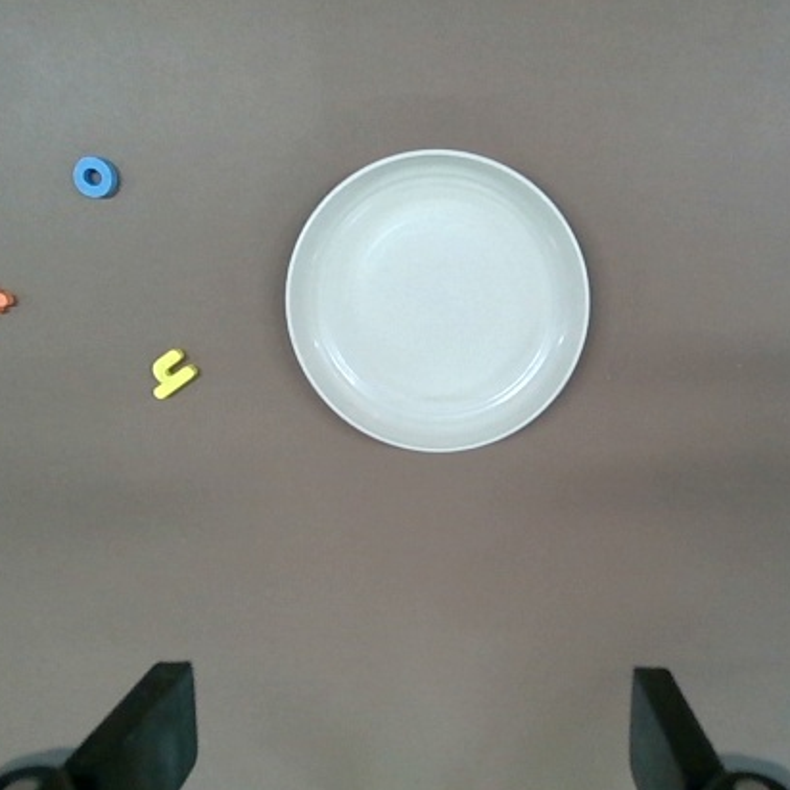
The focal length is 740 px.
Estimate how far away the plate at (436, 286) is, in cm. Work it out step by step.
Actual span ≈ 19.8 cm
Opposite edges: (437, 150), (437, 451)
Span in pixels = 451 - 150 = 301 px
Distance from the camera = focal length * actual span / span in pixels = 740 * 19.8 / 301 = 48.7 cm
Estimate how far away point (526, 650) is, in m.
0.59
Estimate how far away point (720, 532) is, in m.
0.56
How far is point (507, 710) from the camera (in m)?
0.60
